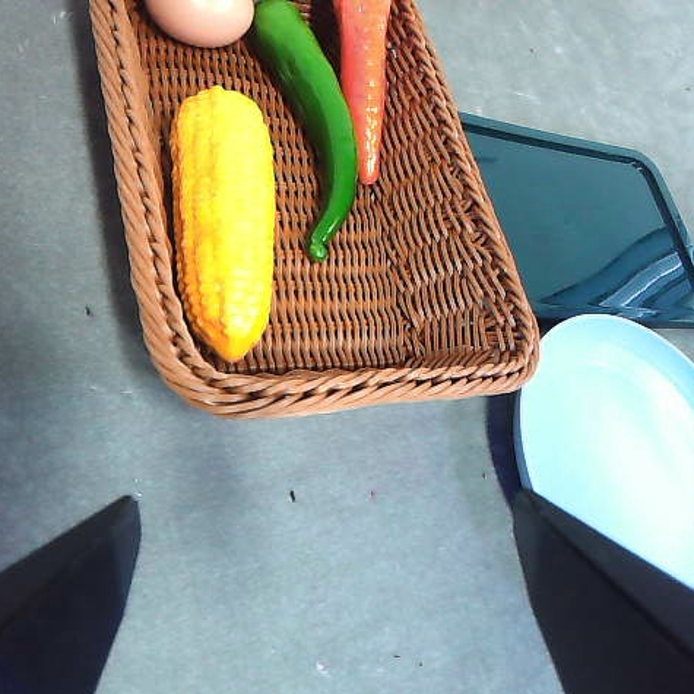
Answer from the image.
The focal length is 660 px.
Which way should the camera pan to push the corn further from the centre of the view, right or left?
right
Counting pixel rows from the top of the image, which of the egg near [199, 22] or the corn has the lower row index?
the egg
From the camera's view, which of right or left makes the statement 'the corn lies to the ___ of the carrot' true?
left
Suppose another picture is butted against this photo's right edge. Is the egg near [199, 22] nearer that shared border than the opposite edge?
no
To grab the egg near [199, 22] from the side while staying clear of the carrot, approach from its left or right side, camera's view?
left
